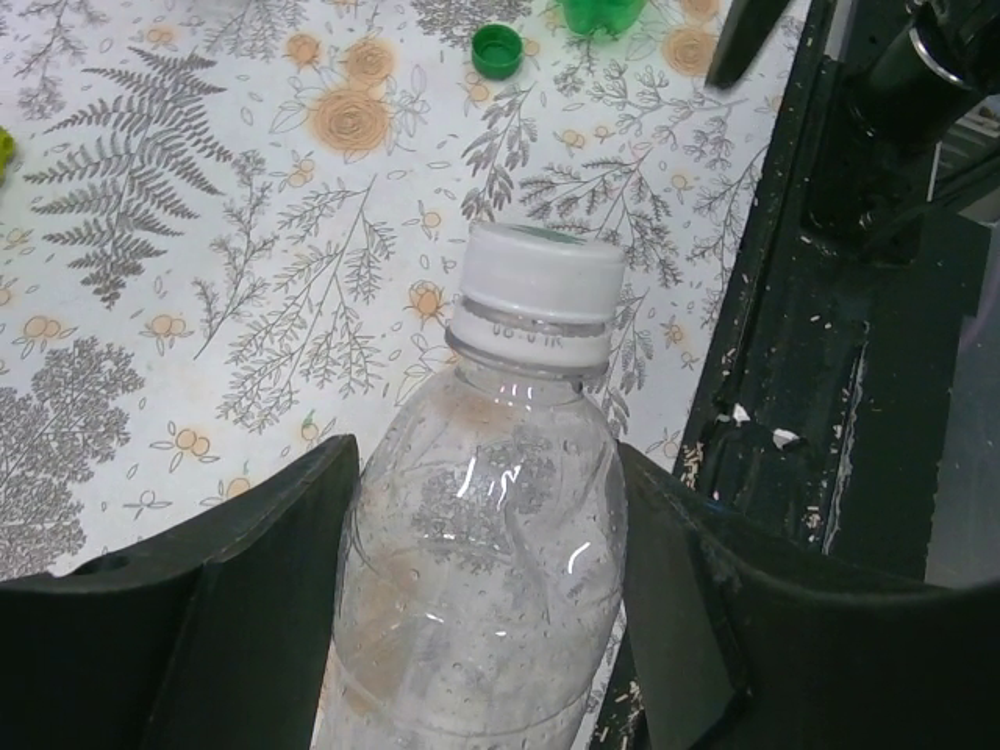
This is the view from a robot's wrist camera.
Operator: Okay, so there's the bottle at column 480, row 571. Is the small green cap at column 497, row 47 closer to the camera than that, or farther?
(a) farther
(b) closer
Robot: a
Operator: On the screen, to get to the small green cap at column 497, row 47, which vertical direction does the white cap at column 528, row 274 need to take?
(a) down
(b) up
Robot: b
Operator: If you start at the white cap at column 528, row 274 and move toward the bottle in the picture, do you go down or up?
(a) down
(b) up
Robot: a
